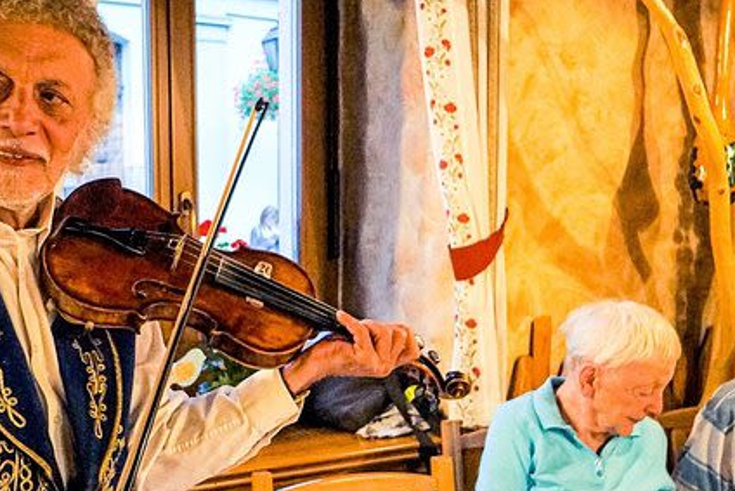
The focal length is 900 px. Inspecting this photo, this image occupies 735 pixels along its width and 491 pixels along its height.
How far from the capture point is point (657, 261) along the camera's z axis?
334cm

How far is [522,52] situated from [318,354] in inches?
69.5

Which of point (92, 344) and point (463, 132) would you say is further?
point (463, 132)

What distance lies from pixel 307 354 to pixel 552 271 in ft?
5.65

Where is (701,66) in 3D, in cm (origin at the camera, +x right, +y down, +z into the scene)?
(121, -64, 343)

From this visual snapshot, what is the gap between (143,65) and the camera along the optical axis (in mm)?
2682

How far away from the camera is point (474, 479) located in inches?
107

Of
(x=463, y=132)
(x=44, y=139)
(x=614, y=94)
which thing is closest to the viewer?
(x=44, y=139)

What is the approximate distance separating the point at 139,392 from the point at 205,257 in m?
0.31

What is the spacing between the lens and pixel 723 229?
2962 mm

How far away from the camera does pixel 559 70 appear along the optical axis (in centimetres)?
308

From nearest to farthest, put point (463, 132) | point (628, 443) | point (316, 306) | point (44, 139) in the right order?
point (44, 139) → point (316, 306) → point (628, 443) → point (463, 132)

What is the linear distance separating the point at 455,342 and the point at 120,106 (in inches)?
48.2

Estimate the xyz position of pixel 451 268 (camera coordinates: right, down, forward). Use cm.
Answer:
(25, 7, 277)

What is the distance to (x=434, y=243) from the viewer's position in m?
2.83

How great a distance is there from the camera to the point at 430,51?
2674 millimetres

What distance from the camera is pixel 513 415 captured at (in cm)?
208

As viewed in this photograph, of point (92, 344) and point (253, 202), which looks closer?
point (92, 344)

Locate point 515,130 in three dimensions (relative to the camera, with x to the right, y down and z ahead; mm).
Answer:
(478, -370, 3006)

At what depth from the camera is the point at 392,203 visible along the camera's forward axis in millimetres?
2905

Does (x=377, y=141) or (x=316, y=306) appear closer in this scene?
(x=316, y=306)

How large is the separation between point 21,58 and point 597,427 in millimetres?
1435

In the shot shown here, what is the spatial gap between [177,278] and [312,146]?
156cm
